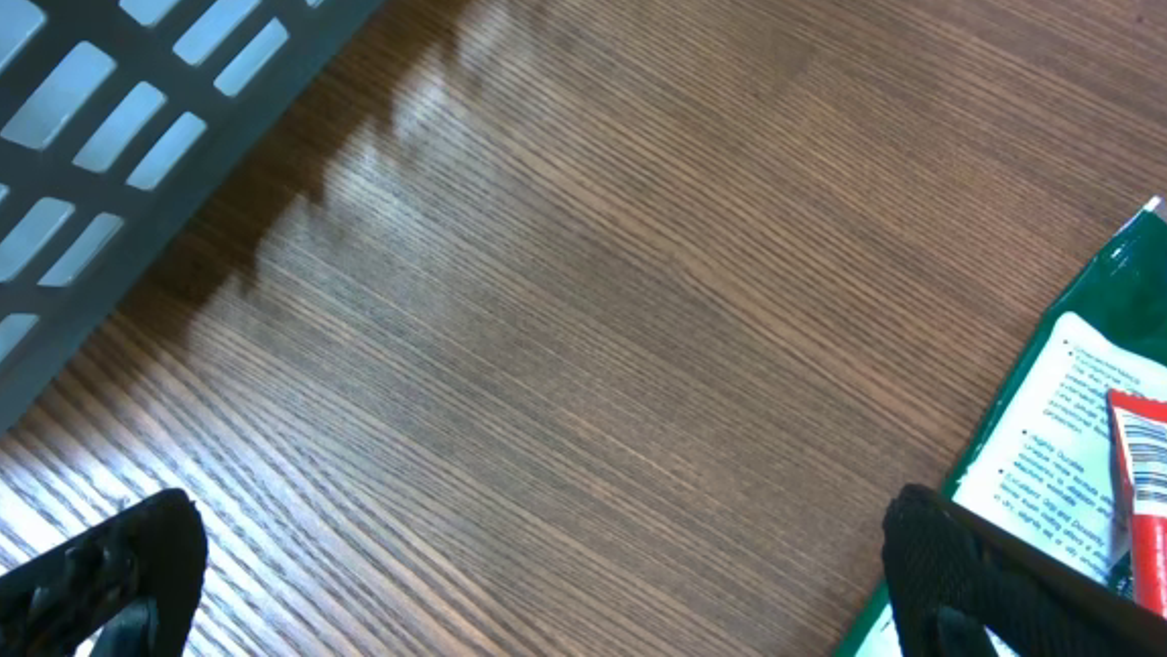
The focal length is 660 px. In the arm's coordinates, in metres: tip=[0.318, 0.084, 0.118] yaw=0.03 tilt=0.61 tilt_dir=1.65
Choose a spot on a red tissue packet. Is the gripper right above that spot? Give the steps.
Red tissue packet: pixel (1153, 432)
Spot straight below the gripper: (560, 452)
Gap right in the picture ≈ 0.181 m
Gap up in the picture ≈ 0.010 m
Picture right, in the arm's axes = (cos(yaw), sin(yaw)) = (cos(0.03), sin(0.03)) = (1.000, 0.030)
Picture up, in the arm's axes = (-sin(yaw), cos(yaw)) = (-0.030, 1.000)
Move = gap right * picture right + gap up * picture up = 0.181 * (1.000, 0.030) + 0.010 * (-0.030, 1.000) = (0.181, 0.015) m
Target = tip + move = (0.318, 0.084) + (0.181, 0.015) = (0.499, 0.099) m
Length of the move = sqrt(0.181^2 + 0.015^2) = 0.182 m
Lined up (within 0.02 m)? 0.182 >= 0.02, so no
